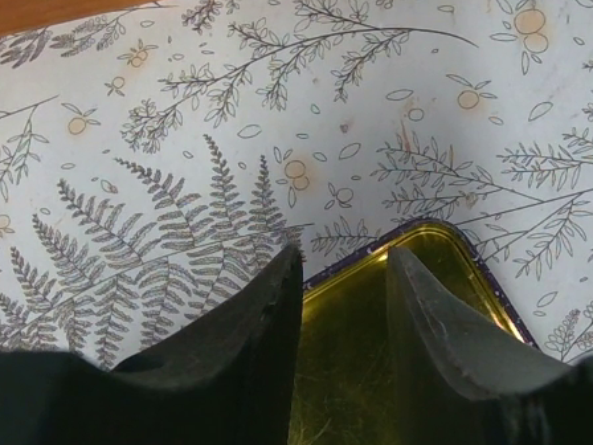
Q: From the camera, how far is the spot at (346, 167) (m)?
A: 0.240 m.
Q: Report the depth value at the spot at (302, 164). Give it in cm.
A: Its depth is about 24.5 cm.
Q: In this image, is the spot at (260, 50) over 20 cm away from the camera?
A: Yes
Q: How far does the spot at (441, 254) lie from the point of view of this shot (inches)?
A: About 8.4 in from the camera.
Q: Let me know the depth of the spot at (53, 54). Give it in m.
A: About 0.278 m.
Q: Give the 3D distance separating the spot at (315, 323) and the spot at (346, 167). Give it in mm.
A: Roughly 66 mm in a straight line.
